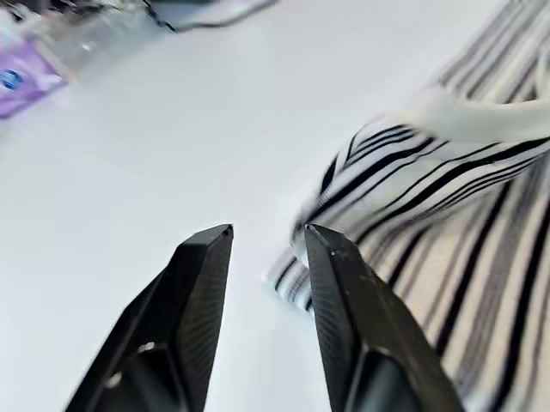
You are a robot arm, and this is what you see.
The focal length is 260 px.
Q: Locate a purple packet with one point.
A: (26, 73)
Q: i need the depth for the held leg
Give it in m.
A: I can't tell, because I don't see any held leg.
